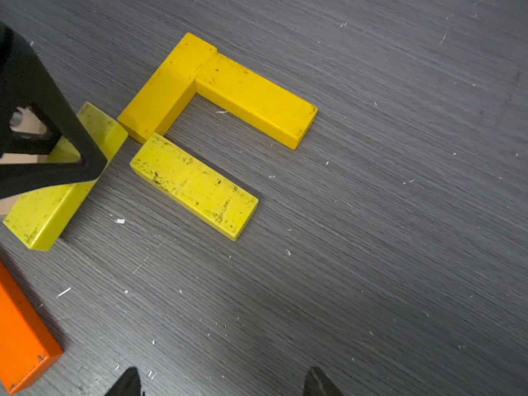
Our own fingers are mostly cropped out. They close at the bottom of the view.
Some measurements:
Operator: Which way is the lime-yellow block near (x=219, y=202) from the fingertips, left or right, and how far?
Robot: The side-to-side move that centers the gripper on the lime-yellow block near (x=219, y=202) is 0.8 cm left.
Operator: Is the orange block near (x=20, y=347) positioned to the left or right of the gripper in this frame?
Robot: Relative to my fingers, the orange block near (x=20, y=347) is on my left.
Operator: sideways and vertical correction to aim the gripper at the yellow bar near (x=239, y=90)?
Robot: To aim the arm at the yellow bar near (x=239, y=90), jog it 0.6 cm right and 8.9 cm up.
Operator: Distance the end effector must still advance to draw level with the orange block near (x=20, y=347)?
Robot: Looking down the gripper's axis, the fingertips are behind the orange block near (x=20, y=347) by 4.5 cm.
Operator: Find the gripper-frame vertical offset from the pointing axis to the deep-yellow block near (x=167, y=92).
Robot: According to the wrist camera, the deep-yellow block near (x=167, y=92) sits relative to the claw's center line at 8.8 cm up.
Operator: Relative to my fingertips, how far to the side is the deep-yellow block near (x=167, y=92)?
Robot: The horizontal offset in the image from the tool tip to the deep-yellow block near (x=167, y=92) is 4.9 cm left.
Operator: How far does the arm still need to advance before the fingertips are even with the lime-yellow block near (x=219, y=202)?
Robot: Depth-wise, along the approach, the lime-yellow block near (x=219, y=202) lies in front of the fingers by 10.0 cm.
Operator: Along the approach direction, how far must the gripper still advance to reach the deep-yellow block near (x=167, y=92)?
Robot: To be level with the deep-yellow block near (x=167, y=92), the gripper must still advance 15.7 cm.
